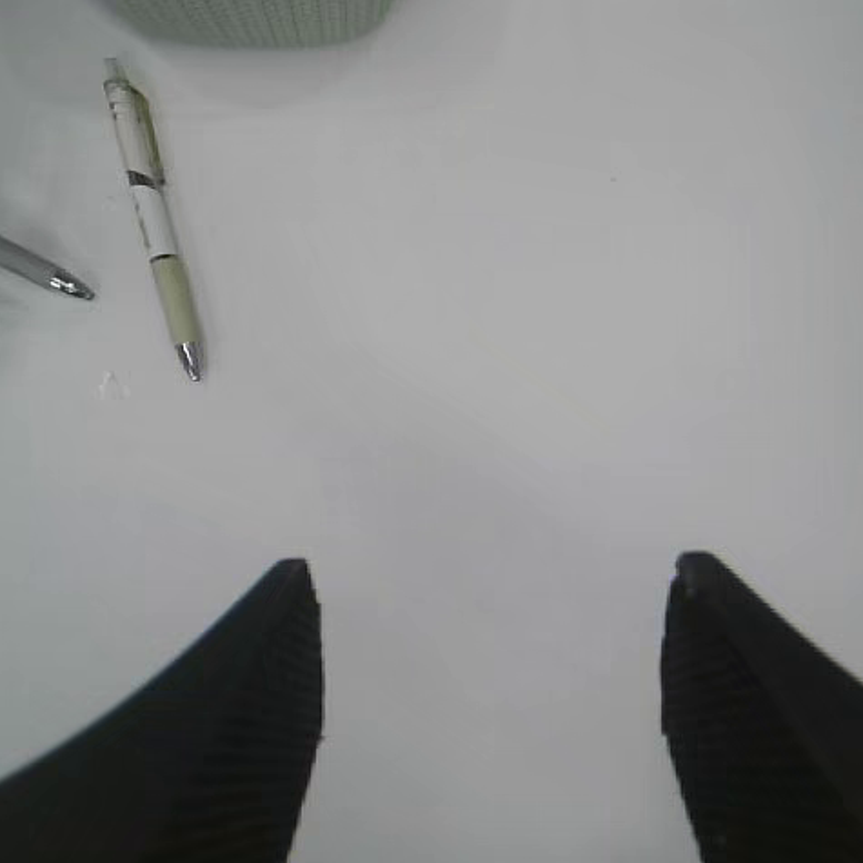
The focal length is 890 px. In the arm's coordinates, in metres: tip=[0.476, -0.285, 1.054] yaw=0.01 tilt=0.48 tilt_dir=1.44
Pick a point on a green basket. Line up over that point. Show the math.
Green basket: pixel (226, 24)
Spot straight below the gripper: (432, 478)
Offset right in the image ≈ -0.087 m
Offset up in the image ≈ 0.194 m
Image right, in the arm's axes = (cos(yaw), sin(yaw)) = (cos(0.01), sin(0.01)) = (1.000, 0.010)
Image up, in the arm's axes = (-sin(yaw), cos(yaw)) = (-0.010, 1.000)
Move = offset right × image right + offset up × image up = -0.087 × (1.000, 0.010) + 0.194 × (-0.010, 1.000) = (-0.089, 0.193) m
New position = tip + move = (0.476, -0.285) + (-0.089, 0.193) = (0.387, -0.092) m
Distance to move = √((-0.089)² + 0.193²) = 0.213 m
Lined up before the move (within 0.02 m)? 0.213 ≥ 0.02, so no
